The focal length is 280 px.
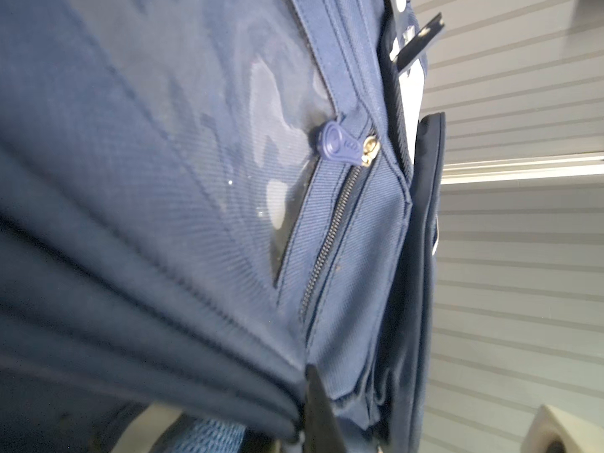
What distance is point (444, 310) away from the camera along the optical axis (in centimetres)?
74.2

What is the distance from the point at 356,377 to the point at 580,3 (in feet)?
1.795

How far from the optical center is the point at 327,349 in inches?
5.50

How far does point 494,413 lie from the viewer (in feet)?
2.100

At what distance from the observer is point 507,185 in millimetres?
747

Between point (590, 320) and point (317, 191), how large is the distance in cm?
77.5

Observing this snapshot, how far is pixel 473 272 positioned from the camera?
73.2cm

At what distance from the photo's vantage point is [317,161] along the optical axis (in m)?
0.128

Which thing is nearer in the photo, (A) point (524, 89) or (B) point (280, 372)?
(B) point (280, 372)

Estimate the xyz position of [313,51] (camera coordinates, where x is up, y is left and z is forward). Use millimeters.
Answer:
(67, -5, 114)

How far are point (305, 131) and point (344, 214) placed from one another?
0.139ft

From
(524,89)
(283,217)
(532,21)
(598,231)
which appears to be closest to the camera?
(283,217)

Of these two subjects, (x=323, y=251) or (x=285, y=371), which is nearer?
(x=285, y=371)

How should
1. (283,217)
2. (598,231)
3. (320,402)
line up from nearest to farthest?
(320,402) < (283,217) < (598,231)

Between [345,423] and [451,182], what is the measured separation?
2.634 ft

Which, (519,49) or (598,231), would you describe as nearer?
(519,49)

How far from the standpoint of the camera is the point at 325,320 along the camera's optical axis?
0.451 ft

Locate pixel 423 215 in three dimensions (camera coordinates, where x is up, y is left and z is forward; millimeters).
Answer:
(6, -72, 172)

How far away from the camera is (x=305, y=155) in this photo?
12.3cm

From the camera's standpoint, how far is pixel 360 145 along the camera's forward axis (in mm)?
145

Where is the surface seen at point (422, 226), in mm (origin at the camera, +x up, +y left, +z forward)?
(0, -71, 171)

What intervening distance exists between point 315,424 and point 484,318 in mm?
773

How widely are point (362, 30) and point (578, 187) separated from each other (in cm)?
80.5
